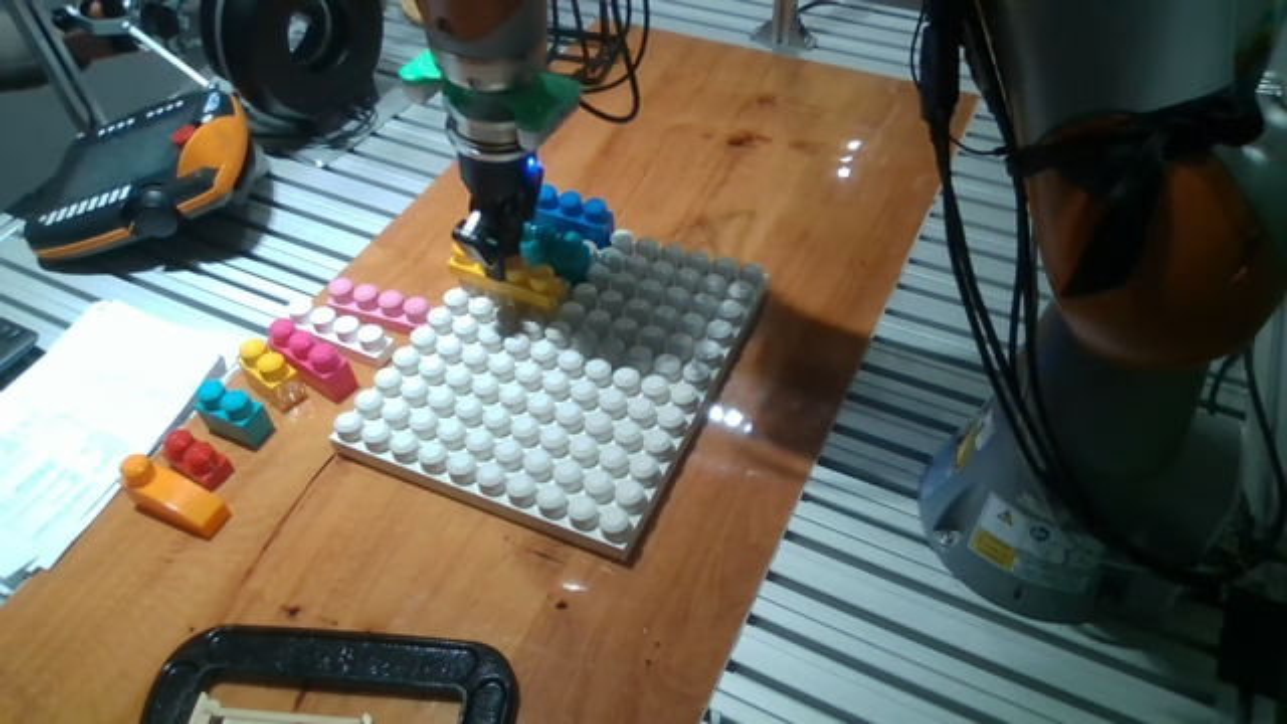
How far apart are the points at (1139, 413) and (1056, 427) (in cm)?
5.4
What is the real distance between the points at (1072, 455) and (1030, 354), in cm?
8.1
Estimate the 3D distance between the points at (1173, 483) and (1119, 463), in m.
0.05
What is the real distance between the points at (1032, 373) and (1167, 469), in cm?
11.1
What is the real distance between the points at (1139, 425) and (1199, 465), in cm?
6.4
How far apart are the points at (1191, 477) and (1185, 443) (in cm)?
3.5
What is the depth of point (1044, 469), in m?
0.68
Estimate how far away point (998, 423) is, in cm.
70.3
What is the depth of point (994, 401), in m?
0.71
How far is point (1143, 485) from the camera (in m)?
0.66
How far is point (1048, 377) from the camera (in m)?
0.68
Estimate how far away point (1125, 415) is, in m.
0.65
